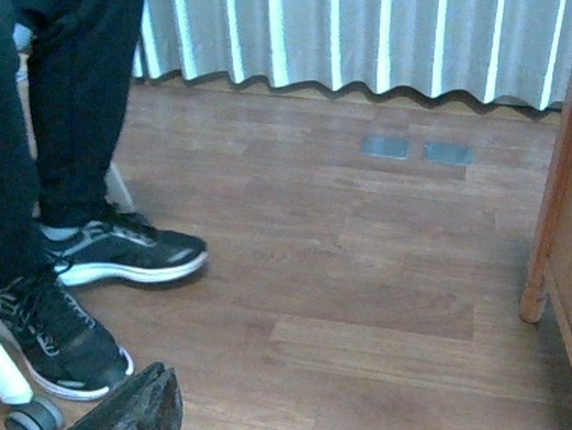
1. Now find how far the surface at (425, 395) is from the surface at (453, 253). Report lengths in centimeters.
38.2
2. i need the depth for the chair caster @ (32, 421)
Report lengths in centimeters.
75.4
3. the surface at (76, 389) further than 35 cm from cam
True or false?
True.
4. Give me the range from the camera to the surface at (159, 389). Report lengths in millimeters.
91
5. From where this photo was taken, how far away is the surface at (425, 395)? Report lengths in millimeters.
799
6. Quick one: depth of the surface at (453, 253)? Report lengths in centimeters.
111.4
